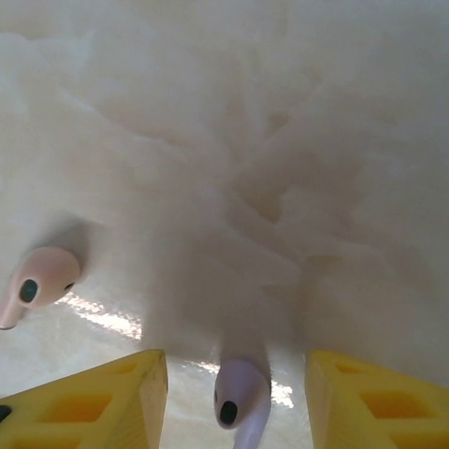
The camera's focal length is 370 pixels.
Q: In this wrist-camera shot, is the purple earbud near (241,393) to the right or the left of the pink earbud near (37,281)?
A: Right
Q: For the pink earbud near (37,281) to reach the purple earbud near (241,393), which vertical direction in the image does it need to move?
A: Down
